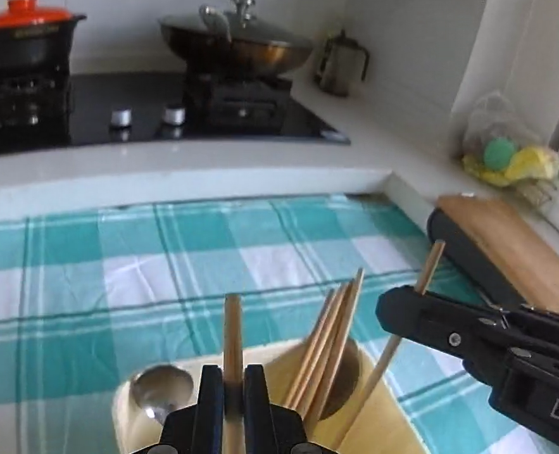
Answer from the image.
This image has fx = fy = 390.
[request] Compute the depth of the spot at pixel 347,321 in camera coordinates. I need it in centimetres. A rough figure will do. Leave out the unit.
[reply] 24
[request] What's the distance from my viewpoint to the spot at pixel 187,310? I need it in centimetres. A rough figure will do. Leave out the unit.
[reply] 39
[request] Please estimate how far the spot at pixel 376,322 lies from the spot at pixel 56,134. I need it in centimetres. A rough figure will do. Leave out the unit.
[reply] 54
